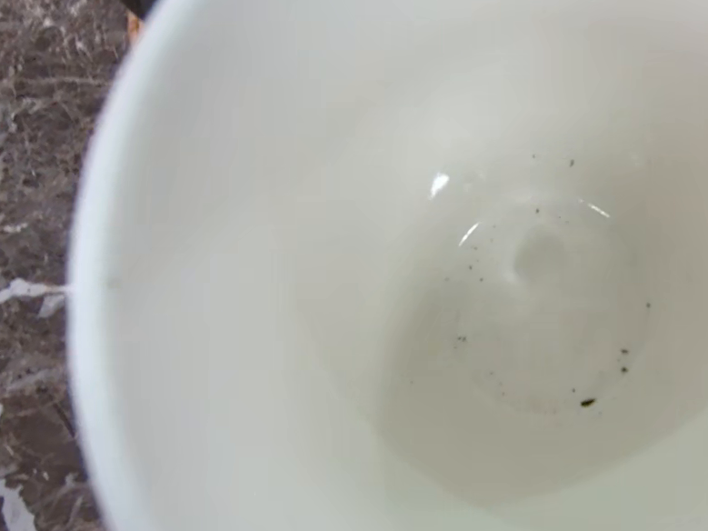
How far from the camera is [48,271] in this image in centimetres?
33.3

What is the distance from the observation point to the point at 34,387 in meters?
0.321

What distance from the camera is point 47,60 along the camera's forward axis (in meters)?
0.364

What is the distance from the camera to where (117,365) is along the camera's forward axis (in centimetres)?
6.0

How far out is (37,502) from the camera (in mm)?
307

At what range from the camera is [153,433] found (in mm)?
61

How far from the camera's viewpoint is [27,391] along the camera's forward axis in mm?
321
